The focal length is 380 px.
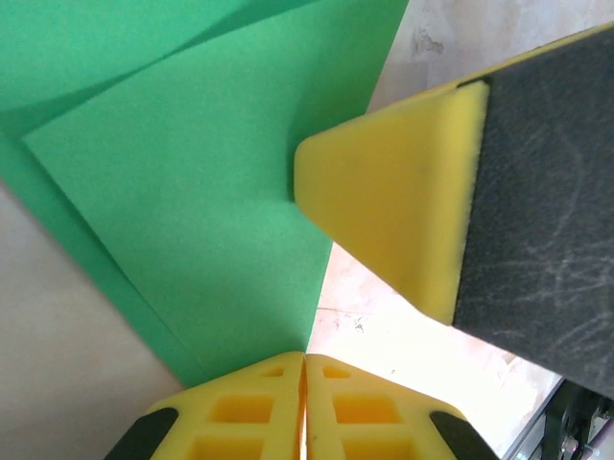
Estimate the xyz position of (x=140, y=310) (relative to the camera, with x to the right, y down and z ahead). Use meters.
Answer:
(-0.028, 0.014, 0.067)

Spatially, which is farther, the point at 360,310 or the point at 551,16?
the point at 551,16

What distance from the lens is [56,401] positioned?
61mm

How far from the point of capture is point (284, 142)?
0.256 ft

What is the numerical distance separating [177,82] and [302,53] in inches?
1.08

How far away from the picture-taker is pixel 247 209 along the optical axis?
7.5 cm

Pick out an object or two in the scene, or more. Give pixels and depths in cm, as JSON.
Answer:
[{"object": "paper", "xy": [193, 172], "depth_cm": 6.7}]

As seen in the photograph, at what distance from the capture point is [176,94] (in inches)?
2.45

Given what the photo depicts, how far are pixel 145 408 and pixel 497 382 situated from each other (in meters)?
0.175

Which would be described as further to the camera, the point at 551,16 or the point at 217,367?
the point at 551,16

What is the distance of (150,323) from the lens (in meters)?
0.068

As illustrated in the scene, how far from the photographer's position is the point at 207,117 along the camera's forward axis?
66 mm

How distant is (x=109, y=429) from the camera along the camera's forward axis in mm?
68

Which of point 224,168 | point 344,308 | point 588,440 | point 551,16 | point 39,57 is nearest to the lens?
point 39,57

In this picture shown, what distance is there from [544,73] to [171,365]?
0.073m

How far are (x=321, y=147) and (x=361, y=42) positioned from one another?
0.035 meters

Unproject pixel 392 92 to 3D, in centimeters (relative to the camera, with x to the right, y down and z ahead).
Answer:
(2.3, -3.6, 9.6)

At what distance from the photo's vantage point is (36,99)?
0.167 feet
